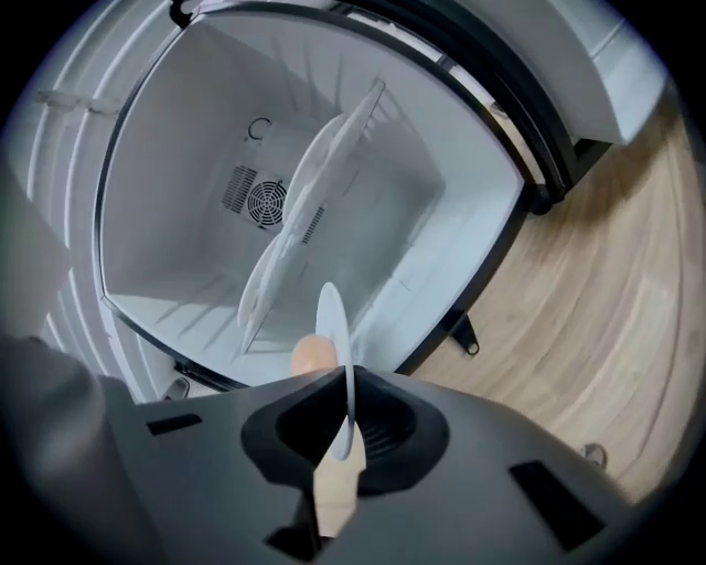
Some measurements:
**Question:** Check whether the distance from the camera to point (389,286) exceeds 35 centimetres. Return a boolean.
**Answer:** false

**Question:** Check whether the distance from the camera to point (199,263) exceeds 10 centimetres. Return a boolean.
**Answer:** true

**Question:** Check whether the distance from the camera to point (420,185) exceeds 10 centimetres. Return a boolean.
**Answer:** true

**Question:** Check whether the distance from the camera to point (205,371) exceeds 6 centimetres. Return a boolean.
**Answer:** true

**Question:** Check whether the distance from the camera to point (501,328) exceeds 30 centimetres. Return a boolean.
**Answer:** false

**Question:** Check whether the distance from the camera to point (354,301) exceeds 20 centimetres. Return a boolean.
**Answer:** true

